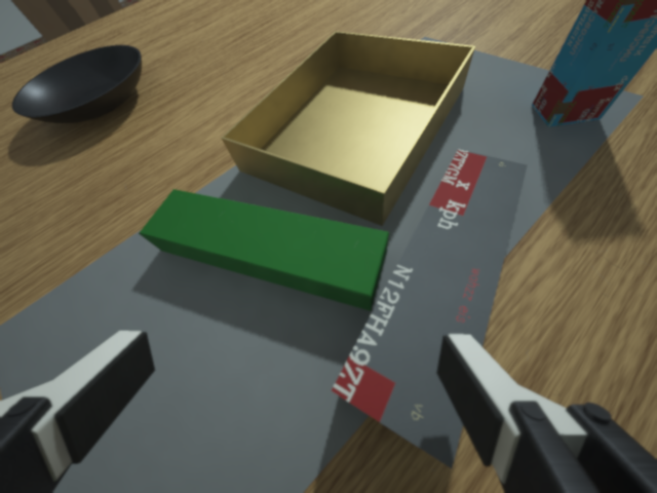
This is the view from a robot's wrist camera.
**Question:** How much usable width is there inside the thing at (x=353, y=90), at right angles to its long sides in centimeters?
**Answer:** 13.5 centimetres

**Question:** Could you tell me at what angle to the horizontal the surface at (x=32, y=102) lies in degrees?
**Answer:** 50°

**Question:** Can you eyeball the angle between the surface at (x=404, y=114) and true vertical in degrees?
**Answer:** 90°

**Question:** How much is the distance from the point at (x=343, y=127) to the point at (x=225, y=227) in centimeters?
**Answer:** 14.6 centimetres

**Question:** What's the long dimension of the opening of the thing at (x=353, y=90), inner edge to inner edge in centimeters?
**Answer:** 17.5 centimetres

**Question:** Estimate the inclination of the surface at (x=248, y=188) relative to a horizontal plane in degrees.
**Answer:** 0°

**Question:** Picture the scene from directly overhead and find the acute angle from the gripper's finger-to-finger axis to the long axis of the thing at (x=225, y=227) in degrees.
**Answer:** 19°

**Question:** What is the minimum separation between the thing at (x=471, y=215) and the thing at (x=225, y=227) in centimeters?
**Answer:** 0.4 centimetres

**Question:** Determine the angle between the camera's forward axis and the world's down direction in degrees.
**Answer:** 32°

